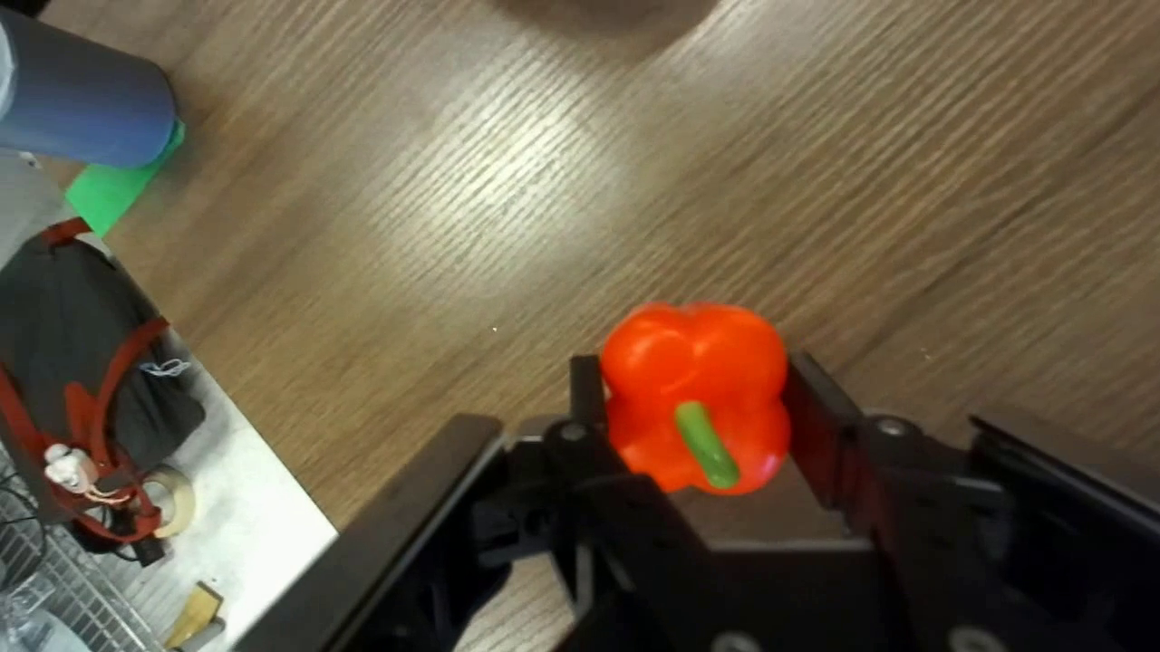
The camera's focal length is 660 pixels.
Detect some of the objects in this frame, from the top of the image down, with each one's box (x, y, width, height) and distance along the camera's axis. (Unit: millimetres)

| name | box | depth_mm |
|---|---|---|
| blue cup | [0, 7, 176, 161] | 207 |
| green tape | [65, 120, 121, 117] | 260 |
| black bag | [0, 219, 205, 304] | 931 |
| green tape | [675, 401, 65, 88] | 144 |
| masking tape roll | [142, 465, 54, 73] | 1093 |

